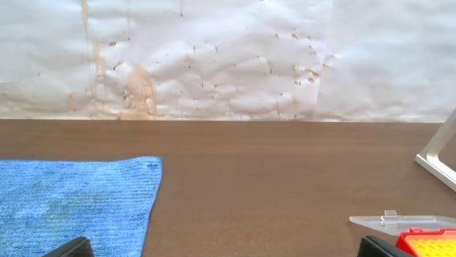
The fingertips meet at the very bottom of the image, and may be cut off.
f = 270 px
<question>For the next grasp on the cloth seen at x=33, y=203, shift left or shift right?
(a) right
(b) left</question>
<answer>(b)</answer>
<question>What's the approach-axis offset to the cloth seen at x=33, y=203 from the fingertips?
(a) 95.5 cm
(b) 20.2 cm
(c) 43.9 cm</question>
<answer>(b)</answer>
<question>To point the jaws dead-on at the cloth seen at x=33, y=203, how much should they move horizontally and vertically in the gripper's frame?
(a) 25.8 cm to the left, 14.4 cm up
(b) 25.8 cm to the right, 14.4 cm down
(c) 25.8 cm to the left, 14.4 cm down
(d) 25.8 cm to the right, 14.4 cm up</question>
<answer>(c)</answer>
